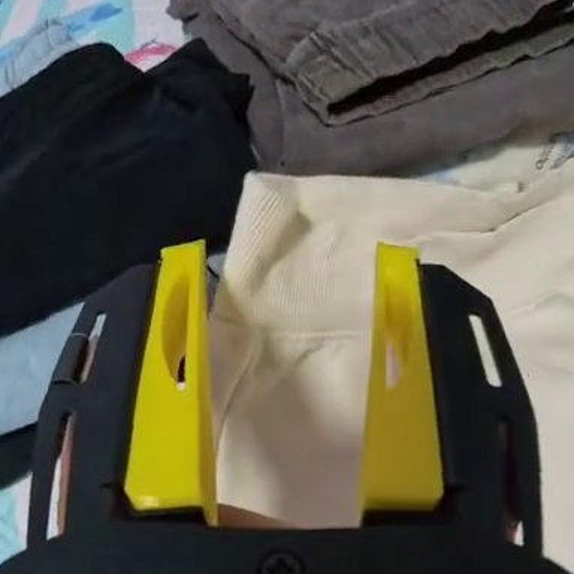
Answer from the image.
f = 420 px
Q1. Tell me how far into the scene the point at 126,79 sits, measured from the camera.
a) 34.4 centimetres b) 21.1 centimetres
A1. a) 34.4 centimetres

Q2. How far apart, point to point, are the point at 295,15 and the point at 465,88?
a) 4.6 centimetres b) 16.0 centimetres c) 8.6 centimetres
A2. b) 16.0 centimetres

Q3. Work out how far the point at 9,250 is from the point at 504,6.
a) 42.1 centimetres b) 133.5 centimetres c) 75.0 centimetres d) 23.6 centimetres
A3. a) 42.1 centimetres

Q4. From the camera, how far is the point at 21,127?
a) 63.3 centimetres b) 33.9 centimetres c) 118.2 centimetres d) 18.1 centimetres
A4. b) 33.9 centimetres

